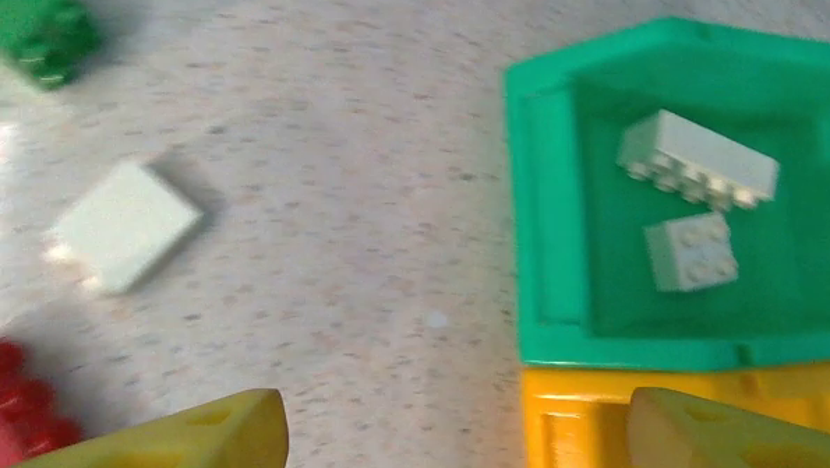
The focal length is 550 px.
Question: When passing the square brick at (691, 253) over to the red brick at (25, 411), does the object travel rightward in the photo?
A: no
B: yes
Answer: A: no

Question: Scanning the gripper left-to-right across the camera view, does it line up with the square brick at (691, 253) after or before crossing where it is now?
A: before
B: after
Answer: B: after

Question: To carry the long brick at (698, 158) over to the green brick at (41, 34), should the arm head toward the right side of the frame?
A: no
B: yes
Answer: A: no

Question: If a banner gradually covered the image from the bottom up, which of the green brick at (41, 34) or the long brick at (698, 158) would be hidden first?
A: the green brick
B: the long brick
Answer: B: the long brick

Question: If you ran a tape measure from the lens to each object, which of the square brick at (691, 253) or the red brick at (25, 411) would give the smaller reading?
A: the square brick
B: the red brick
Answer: B: the red brick

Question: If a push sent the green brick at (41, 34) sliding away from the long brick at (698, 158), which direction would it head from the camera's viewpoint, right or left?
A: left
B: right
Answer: A: left

